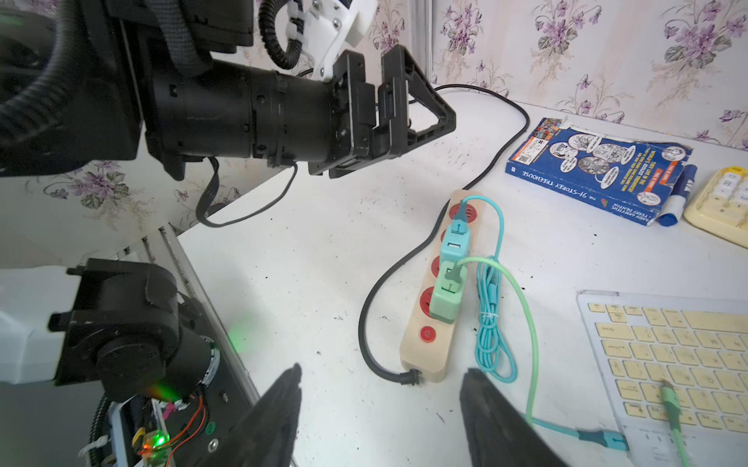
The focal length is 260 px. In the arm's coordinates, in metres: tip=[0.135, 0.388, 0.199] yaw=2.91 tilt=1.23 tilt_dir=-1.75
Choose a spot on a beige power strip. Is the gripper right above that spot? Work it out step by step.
Beige power strip: at (427, 339)
Where the gripper would land: (414, 452)
Gap right in the picture ≈ 0.023 m
Gap up in the picture ≈ 0.081 m
Picture right, in the arm's axes = (cos(yaw), sin(yaw)) = (cos(2.91), sin(2.91)) = (-0.973, 0.230)
Picture up, in the arm's axes = (-sin(yaw), cos(yaw)) = (-0.230, -0.973)
Move = gap right * picture right + gap up * picture up = 0.023 * (-0.973, 0.230) + 0.081 * (-0.230, -0.973) = (-0.041, -0.074) m
Target = tip + move = (0.135, 0.388) + (-0.041, -0.074) = (0.094, 0.314) m
Length of the move = sqrt((-0.041)^2 + (-0.074)^2) = 0.085 m
Lined up (within 0.02 m)? 0.085 >= 0.02, so no
